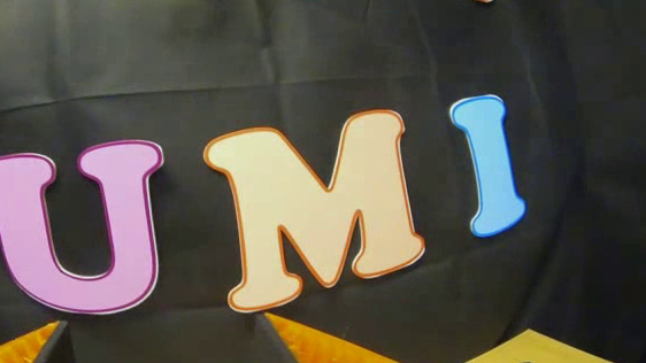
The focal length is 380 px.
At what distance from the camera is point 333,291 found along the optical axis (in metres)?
0.548

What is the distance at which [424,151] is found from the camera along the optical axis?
2.022 feet

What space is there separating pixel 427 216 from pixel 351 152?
188 millimetres

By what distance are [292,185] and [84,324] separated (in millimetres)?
384

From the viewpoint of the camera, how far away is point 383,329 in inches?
23.15

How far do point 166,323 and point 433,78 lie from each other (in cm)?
63.3

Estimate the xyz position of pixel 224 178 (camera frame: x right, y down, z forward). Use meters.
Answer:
(-0.132, -0.004, 0.485)

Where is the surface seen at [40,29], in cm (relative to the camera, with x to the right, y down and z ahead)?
(-40.4, -27.0, 38.8)

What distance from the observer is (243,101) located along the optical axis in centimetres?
50.2

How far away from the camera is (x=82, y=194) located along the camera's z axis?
16.25 inches

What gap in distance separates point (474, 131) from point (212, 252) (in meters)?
0.524

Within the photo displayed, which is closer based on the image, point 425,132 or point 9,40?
point 9,40

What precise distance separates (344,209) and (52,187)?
0.422 metres

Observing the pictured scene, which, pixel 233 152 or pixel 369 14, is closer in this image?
pixel 233 152

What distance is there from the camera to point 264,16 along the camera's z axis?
1.748ft

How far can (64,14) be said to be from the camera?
15.89 inches

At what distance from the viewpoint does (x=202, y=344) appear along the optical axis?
47.9 centimetres

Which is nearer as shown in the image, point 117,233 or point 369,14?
point 117,233

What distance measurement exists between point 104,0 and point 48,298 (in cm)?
54.0

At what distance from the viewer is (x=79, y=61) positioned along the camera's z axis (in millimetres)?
412

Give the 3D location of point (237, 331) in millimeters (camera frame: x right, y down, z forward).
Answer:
(-105, 252, 497)
